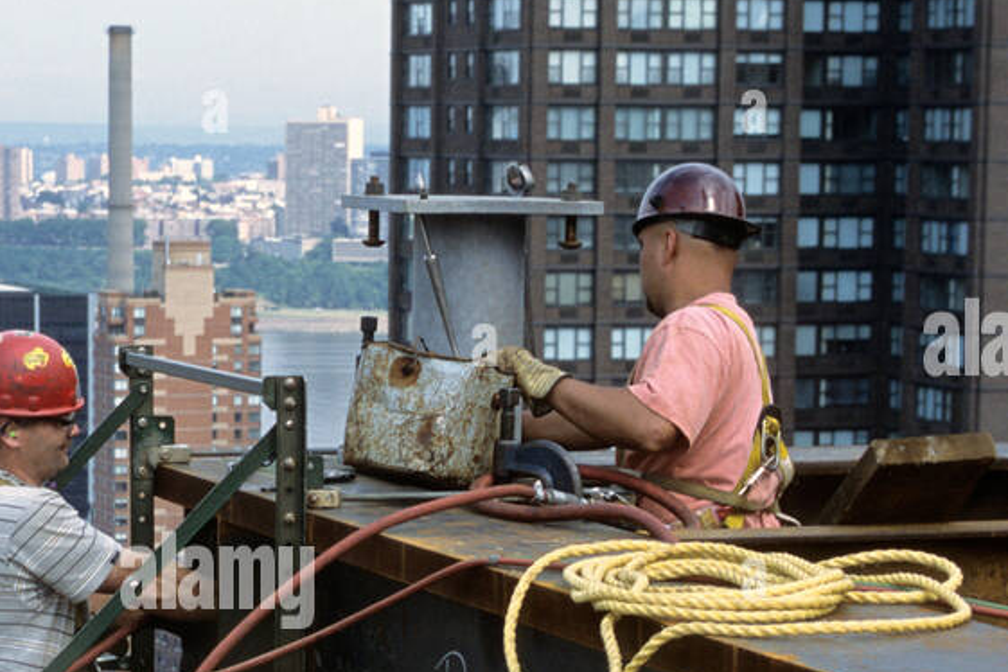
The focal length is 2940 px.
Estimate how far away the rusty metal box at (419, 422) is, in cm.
527.3
